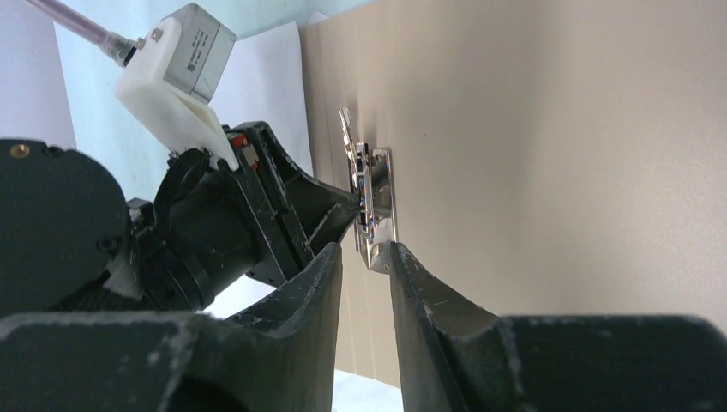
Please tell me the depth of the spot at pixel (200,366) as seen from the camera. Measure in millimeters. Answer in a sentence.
Along the camera's viewing axis, the spot at pixel (200,366) is 33 mm out.
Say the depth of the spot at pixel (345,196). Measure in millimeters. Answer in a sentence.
The z-distance from the camera to the spot at pixel (345,196) is 267 mm.
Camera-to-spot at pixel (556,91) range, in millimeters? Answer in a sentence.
The depth of the spot at pixel (556,91) is 209 mm.
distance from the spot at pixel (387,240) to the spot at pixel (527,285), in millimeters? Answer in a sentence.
The spot at pixel (387,240) and the spot at pixel (527,285) sit about 107 mm from each other.
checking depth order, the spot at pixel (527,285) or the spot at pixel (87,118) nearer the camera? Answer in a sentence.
Between the spot at pixel (87,118) and the spot at pixel (527,285), the nearer to the camera turns out to be the spot at pixel (527,285).
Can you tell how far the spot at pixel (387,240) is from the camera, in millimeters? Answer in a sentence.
The range from the camera to the spot at pixel (387,240) is 293 mm.
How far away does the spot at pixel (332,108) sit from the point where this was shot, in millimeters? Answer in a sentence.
Measured from the camera, the spot at pixel (332,108) is 297 mm away.
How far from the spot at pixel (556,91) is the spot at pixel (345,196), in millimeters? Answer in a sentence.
The spot at pixel (345,196) and the spot at pixel (556,91) are 149 mm apart.
